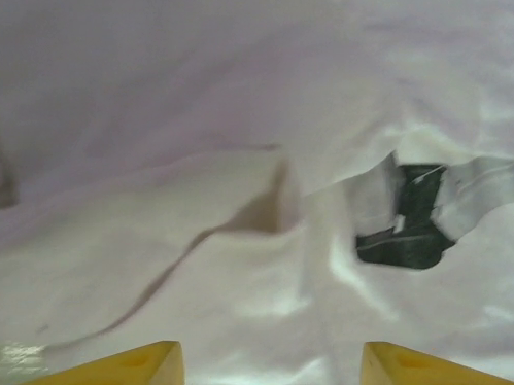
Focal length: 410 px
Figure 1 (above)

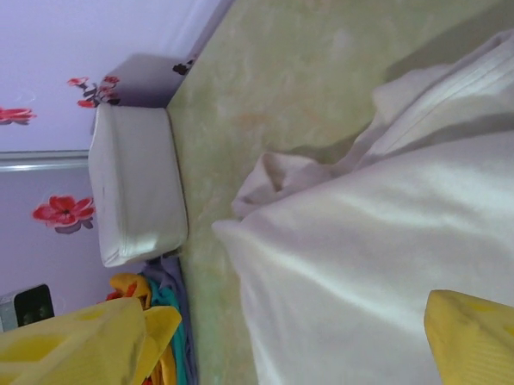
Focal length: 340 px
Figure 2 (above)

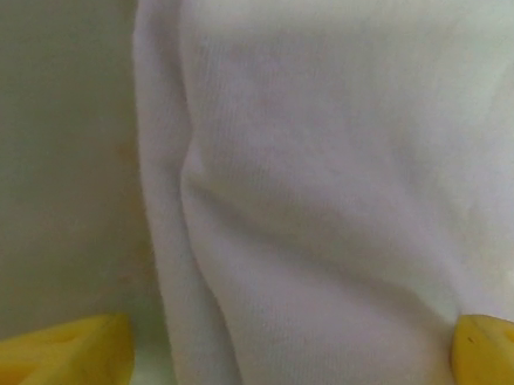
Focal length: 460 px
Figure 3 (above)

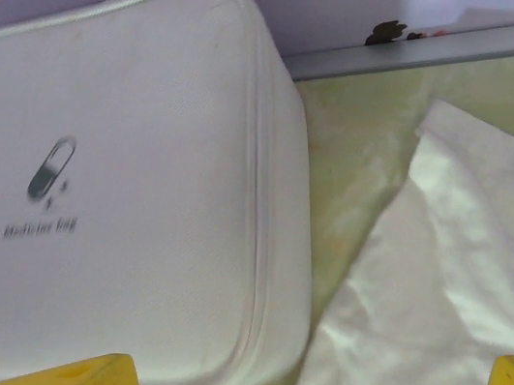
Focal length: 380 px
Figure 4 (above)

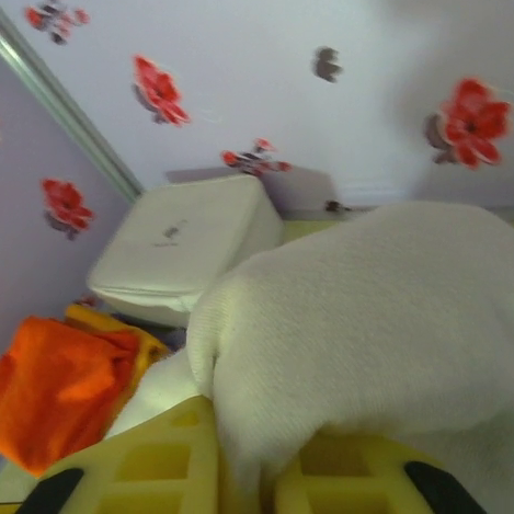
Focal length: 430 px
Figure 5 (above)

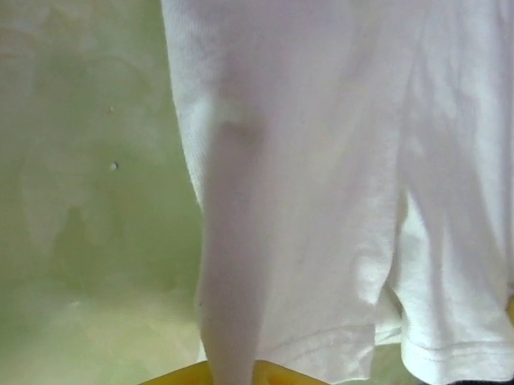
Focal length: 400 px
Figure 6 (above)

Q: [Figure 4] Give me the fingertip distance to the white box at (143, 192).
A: 13.4 centimetres
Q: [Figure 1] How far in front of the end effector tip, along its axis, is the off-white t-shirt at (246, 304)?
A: 8.0 centimetres
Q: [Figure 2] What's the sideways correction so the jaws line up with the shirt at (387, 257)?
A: 5.2 centimetres right
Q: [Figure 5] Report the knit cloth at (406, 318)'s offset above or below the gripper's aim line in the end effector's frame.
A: 2.7 centimetres up
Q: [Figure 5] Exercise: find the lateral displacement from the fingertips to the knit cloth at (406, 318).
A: 3.0 centimetres right
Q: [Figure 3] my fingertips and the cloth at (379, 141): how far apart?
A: 3.9 centimetres
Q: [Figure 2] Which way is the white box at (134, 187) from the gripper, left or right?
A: left
